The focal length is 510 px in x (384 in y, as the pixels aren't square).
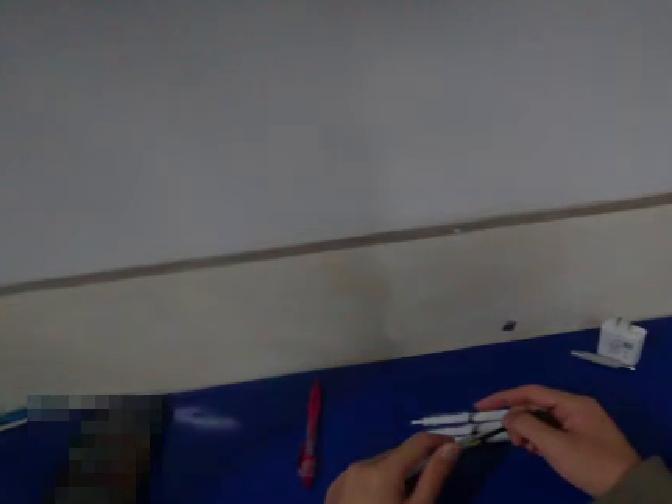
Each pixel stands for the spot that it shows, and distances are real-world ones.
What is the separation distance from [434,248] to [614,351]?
22.2 centimetres

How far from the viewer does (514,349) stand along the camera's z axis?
1.692 feet

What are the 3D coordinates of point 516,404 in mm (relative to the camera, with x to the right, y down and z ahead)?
(137, 154, 356)

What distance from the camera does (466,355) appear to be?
0.527 m

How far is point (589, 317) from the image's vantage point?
19.62 inches

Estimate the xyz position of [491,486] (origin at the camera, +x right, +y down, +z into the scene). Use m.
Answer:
(0.118, 0.241, 0.356)

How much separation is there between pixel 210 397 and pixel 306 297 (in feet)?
0.609

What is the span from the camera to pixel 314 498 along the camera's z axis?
0.407 meters

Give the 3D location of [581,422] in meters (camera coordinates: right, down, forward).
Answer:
(0.167, 0.155, 0.310)

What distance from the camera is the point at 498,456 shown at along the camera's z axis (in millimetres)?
377

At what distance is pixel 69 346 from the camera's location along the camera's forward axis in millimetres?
569

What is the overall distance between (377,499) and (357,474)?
27 mm

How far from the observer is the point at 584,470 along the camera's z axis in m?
0.284

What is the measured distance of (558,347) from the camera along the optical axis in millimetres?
506

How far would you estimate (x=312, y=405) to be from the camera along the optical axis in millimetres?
497

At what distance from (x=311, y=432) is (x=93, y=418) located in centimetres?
19.4
